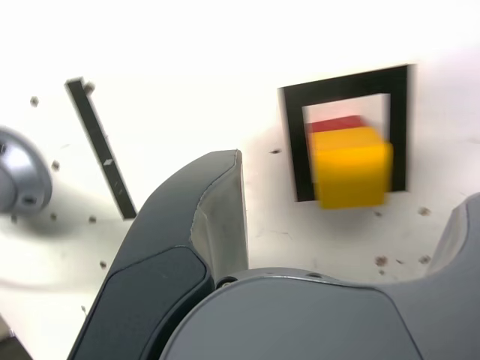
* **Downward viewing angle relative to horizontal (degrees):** 63
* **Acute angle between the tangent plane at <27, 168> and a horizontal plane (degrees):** 38
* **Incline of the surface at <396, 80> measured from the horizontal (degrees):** 0
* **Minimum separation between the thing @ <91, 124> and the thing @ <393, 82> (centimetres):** 17
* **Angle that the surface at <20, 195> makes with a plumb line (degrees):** 54
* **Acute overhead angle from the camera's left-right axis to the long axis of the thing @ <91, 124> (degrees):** 77
